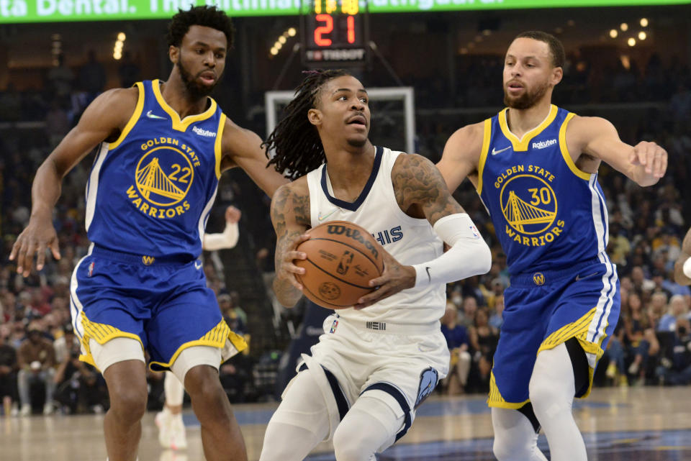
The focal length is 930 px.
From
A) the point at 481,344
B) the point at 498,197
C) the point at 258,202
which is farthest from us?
the point at 258,202

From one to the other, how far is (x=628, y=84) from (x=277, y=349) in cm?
1108

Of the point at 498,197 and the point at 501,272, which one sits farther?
the point at 501,272

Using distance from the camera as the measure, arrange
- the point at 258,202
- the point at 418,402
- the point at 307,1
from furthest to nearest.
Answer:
the point at 258,202
the point at 307,1
the point at 418,402

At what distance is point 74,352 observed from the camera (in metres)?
12.3

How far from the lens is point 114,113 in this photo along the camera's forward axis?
4.53m

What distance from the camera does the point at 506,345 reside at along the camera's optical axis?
4.46 m

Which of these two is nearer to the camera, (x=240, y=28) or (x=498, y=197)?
(x=498, y=197)

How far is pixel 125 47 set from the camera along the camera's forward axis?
21.2 metres

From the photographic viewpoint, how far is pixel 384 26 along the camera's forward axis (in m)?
21.3

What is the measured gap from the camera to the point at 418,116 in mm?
20516

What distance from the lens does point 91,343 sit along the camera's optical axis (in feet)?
13.9

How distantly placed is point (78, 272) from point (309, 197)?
1.25 meters

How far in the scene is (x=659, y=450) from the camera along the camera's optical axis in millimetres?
6770

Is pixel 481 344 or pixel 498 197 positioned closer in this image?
pixel 498 197

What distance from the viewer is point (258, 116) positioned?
63.4 feet

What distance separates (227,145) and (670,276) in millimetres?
11430

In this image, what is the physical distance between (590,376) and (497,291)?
31.5 feet

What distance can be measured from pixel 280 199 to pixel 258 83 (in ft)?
56.8

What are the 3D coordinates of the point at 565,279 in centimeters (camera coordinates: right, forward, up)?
(104, 436, -23)

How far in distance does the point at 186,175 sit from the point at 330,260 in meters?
1.34

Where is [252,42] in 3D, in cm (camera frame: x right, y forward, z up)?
(-210, 2091, 424)

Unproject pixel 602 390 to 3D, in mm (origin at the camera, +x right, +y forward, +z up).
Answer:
(3531, 12750, -2209)
